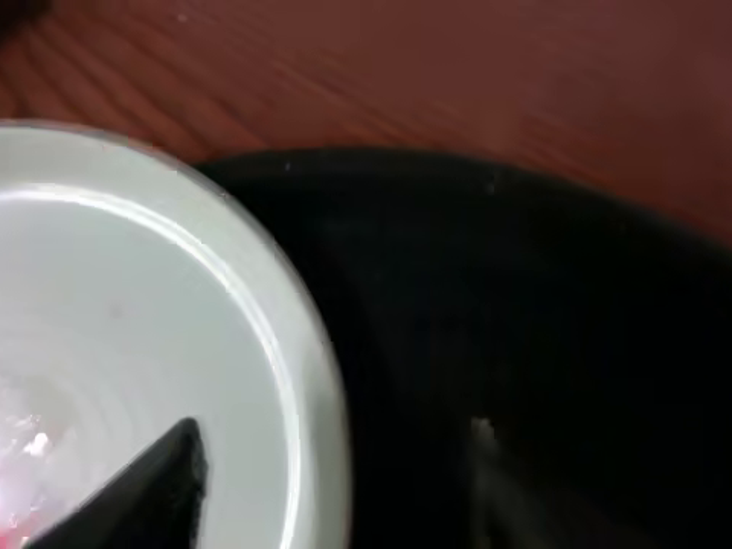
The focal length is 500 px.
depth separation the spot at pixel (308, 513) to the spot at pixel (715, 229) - 48 mm.
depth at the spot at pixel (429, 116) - 195 mm.
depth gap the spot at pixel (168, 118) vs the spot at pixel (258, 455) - 59 mm.
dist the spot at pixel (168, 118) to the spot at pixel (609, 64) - 179 mm.
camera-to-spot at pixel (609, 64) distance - 206 mm.
